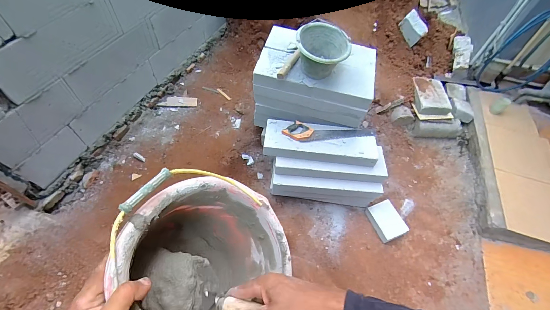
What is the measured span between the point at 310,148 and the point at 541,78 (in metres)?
1.81

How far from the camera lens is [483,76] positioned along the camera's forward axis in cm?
190.3

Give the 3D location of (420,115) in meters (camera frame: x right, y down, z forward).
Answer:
(1.018, -0.277, 1.781)

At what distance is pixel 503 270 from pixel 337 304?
1610mm

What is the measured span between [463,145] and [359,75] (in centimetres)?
105.0

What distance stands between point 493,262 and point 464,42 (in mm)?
1657

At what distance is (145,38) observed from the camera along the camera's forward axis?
5.055 feet

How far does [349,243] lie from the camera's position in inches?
57.03

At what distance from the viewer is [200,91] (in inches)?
74.43

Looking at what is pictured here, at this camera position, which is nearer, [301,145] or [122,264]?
[122,264]

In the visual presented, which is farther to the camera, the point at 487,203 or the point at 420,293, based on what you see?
the point at 487,203

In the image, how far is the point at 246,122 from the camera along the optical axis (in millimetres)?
1762

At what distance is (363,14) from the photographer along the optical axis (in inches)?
76.40

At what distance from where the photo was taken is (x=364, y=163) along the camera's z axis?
1330 millimetres

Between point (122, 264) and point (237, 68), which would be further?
point (237, 68)

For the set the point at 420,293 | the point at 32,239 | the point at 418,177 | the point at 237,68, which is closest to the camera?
the point at 32,239

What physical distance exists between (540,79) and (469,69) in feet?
1.39

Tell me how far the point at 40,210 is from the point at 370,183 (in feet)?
5.52

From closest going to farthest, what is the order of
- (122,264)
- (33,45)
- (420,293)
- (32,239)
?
(122,264)
(33,45)
(32,239)
(420,293)

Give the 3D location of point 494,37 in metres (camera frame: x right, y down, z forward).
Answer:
(1.526, -0.819, 1.767)

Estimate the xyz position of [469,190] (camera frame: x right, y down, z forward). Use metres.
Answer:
(1.171, 0.212, 1.529)

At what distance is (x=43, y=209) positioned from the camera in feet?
4.18

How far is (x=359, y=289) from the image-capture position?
4.384 feet
